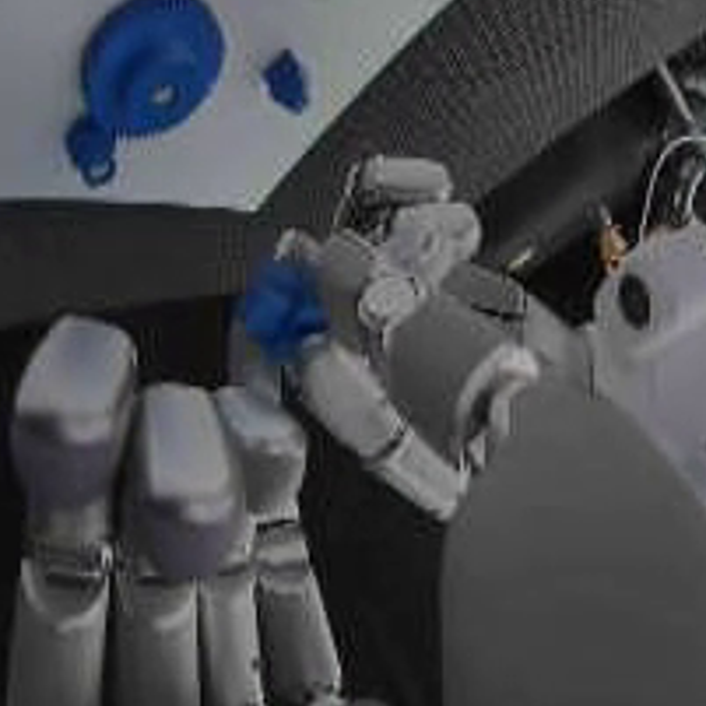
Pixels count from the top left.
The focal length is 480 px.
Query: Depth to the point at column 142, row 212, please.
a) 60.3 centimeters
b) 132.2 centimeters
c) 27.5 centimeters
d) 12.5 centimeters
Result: c
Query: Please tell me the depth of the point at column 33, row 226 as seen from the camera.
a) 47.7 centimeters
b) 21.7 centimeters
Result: b
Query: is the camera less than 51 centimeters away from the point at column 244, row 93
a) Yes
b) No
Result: a
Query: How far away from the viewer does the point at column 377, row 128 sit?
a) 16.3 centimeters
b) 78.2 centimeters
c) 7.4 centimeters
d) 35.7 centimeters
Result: d
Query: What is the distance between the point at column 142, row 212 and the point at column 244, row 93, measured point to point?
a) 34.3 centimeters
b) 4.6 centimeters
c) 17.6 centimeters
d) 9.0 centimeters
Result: d
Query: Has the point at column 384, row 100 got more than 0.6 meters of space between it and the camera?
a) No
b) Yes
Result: a
